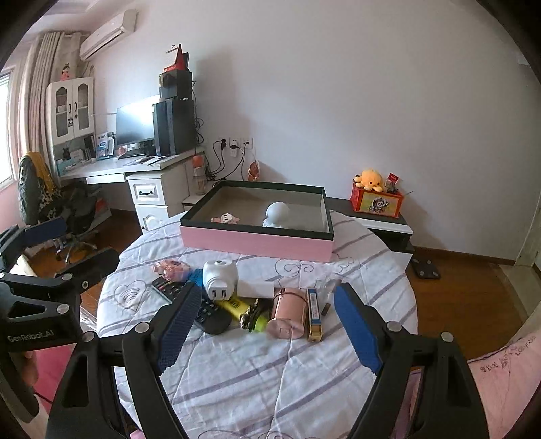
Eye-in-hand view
the spot at (x=438, y=192) distance from viewpoint	1.195 m
the spot at (x=350, y=260) distance from the spot at (x=290, y=154)	1.140 m
depth of the spot at (x=368, y=118)	1.100 m
range offset the spot at (x=290, y=154) behind the spot at (x=232, y=370)	1.151 m
farthest of the spot at (x=199, y=92) and the spot at (x=397, y=267)	the spot at (x=199, y=92)
the spot at (x=350, y=260) depth estimate	0.355 m
estimated 3D distance, the spot at (x=232, y=370) to the spot at (x=397, y=267)	0.329 m
